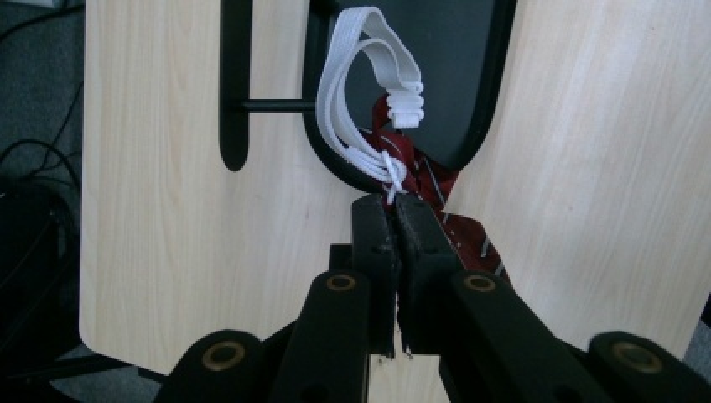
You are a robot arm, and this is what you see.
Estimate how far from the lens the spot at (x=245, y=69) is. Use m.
I'd say 0.149 m.
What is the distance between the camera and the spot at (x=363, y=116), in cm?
Somewhere near 31.8 cm.
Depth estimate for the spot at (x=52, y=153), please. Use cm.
Roughly 119.4 cm.
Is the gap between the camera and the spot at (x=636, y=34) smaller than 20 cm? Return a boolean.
false
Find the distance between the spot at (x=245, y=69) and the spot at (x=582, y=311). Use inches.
Estimated: 13.0 in.
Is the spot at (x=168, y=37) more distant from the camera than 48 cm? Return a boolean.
false
